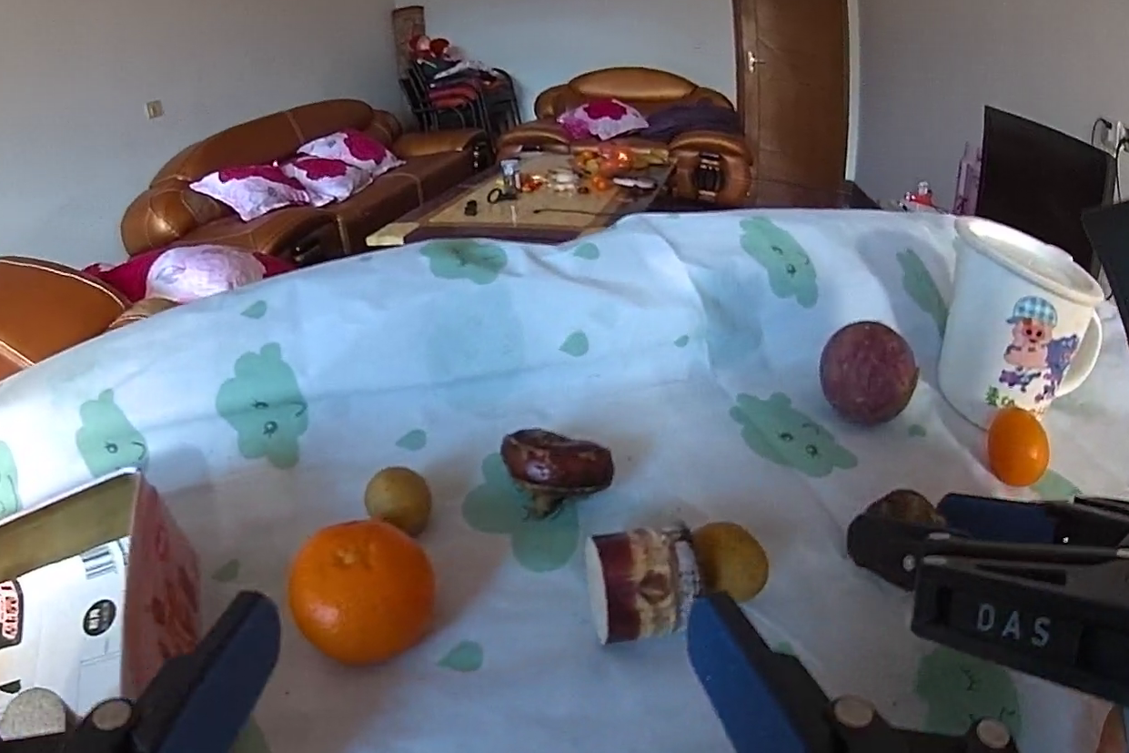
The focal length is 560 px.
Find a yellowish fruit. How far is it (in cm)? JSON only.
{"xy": [398, 496], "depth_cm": 20.3}
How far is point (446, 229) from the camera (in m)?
1.542
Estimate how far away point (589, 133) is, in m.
2.980
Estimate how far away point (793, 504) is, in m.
0.196
